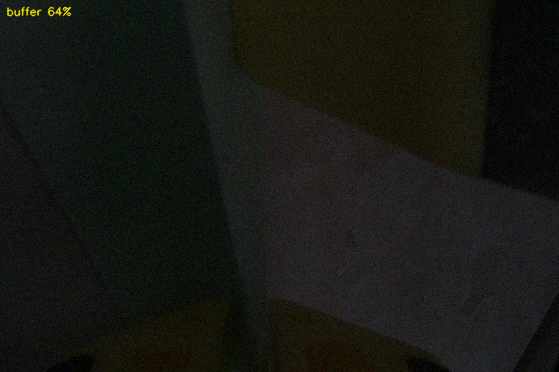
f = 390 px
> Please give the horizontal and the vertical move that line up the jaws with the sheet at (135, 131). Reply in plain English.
Approximately 2.3 cm to the left and 4.6 cm up.
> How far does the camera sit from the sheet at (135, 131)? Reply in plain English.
About 7.7 cm.
